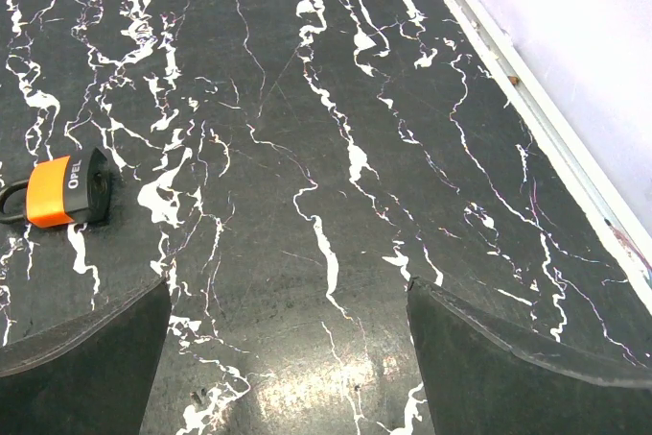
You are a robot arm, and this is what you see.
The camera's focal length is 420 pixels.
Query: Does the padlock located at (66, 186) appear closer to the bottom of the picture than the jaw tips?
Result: No
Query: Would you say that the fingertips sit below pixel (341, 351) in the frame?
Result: No
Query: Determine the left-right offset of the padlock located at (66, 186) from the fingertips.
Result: Left by 0.123 m
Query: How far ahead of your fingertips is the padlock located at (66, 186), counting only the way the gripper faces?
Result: 0.096 m
